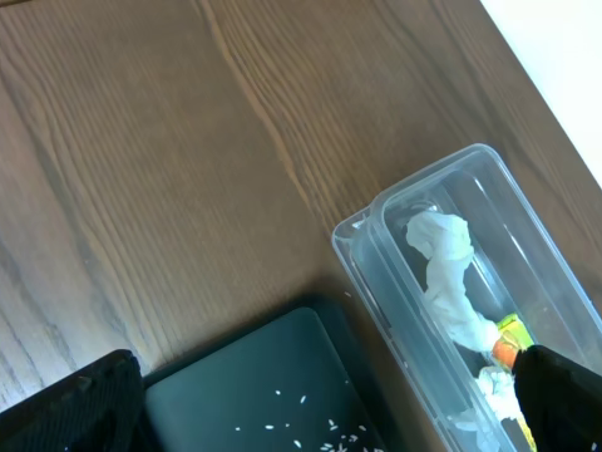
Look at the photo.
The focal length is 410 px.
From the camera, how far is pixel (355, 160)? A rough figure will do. 0.43 m
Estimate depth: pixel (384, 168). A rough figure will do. 0.43 m
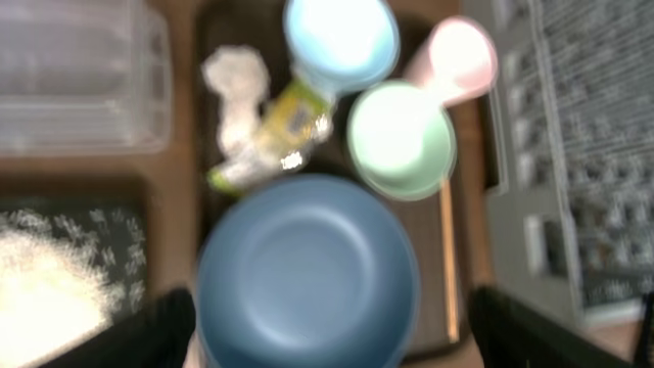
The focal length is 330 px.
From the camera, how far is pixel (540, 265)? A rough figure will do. 0.35 m
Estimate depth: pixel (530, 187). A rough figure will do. 0.36 m
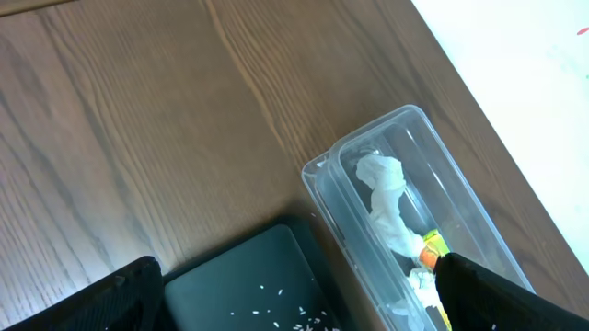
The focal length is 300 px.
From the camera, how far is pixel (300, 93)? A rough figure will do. 0.43 m
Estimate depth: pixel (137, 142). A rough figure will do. 0.35 m
